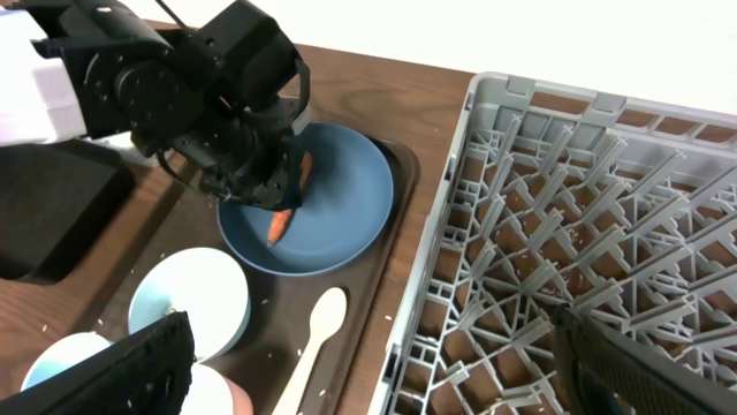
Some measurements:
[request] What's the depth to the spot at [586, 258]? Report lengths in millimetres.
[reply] 391 millimetres
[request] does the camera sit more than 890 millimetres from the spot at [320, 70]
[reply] no
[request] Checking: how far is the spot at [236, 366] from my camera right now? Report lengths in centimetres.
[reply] 38.1 centimetres
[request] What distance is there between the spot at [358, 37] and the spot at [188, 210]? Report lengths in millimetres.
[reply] 364 millimetres
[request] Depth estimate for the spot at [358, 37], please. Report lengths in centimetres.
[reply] 58.7 centimetres
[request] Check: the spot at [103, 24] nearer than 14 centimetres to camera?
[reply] no
